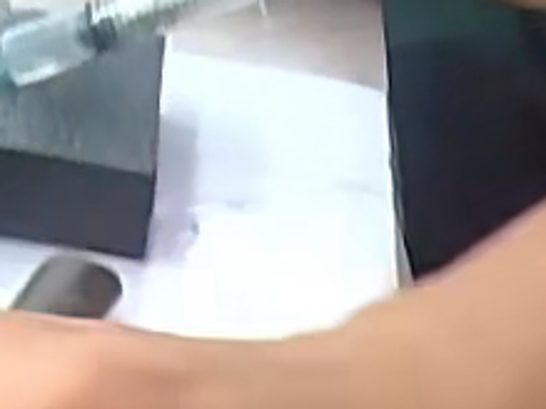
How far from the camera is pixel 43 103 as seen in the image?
1.406 ft

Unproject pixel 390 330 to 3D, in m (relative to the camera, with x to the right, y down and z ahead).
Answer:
(0.018, 0.019, 0.216)

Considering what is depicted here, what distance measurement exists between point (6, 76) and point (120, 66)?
1.42 inches

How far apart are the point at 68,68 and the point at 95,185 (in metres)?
0.047

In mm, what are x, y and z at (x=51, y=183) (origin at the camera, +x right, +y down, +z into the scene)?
(-64, -6, 403)

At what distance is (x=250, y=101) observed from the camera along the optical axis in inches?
21.08

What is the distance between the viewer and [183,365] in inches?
6.69

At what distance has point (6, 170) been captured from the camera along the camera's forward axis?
0.401 meters

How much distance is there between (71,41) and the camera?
42.7cm

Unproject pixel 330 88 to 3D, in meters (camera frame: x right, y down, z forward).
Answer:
(0.021, -0.044, 0.531)

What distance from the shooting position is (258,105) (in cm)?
53.4

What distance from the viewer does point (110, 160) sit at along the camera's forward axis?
0.399 m

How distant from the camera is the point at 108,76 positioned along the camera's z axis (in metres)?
0.430

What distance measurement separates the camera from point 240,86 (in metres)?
0.532

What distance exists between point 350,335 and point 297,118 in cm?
33.0

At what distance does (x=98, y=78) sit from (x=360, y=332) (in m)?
0.233
